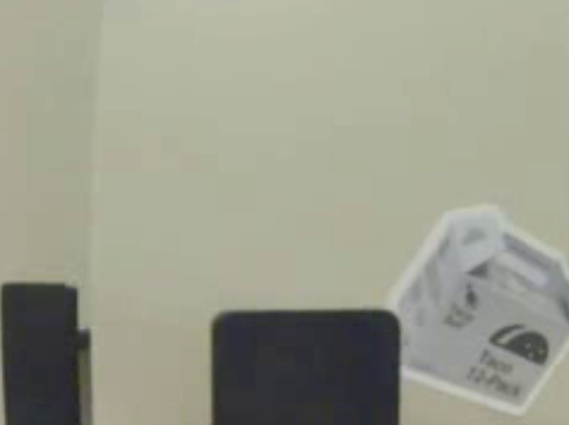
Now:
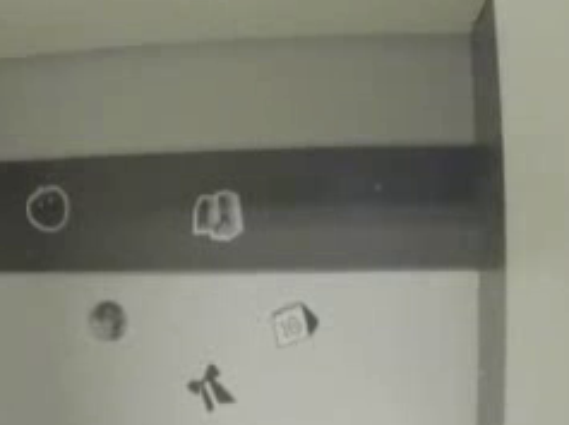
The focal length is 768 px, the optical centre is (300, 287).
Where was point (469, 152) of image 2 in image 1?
out of view
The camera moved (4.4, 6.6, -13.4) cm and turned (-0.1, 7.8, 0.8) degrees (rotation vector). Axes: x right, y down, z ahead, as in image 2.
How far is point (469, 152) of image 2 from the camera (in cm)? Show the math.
Same point in image 1: out of view, so can't triangulate
Depth by eye ≈ 65.3 cm
